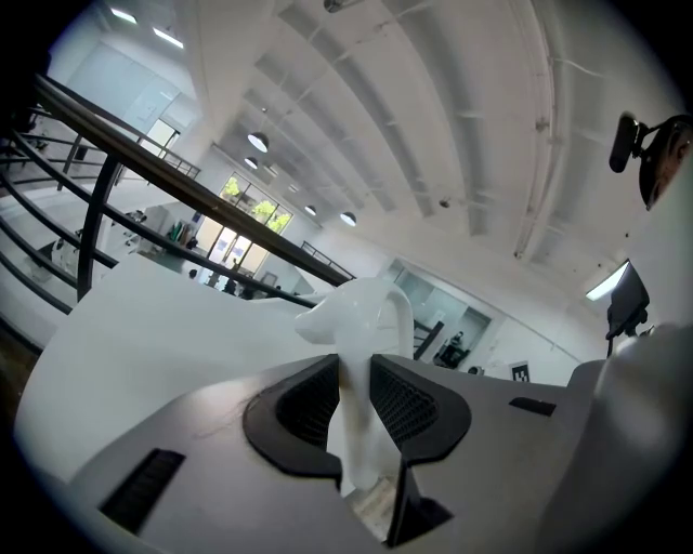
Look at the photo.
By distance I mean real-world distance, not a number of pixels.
The segment joining pixel (x=292, y=176) and pixel (x=393, y=184) has a length of 404 centimeters.
The camera is separated from pixel (x=292, y=176) by 578 centimeters.
As far as I can tell, pixel (x=357, y=137) is 336 centimeters from the camera.
In this image, the depth of pixel (x=240, y=373) is roughly 28 centimeters.
The range from the camera to pixel (x=393, y=184) is 438 centimeters.
Of pixel (x=459, y=189) and pixel (x=401, y=245), the one sitting further away is pixel (x=401, y=245).
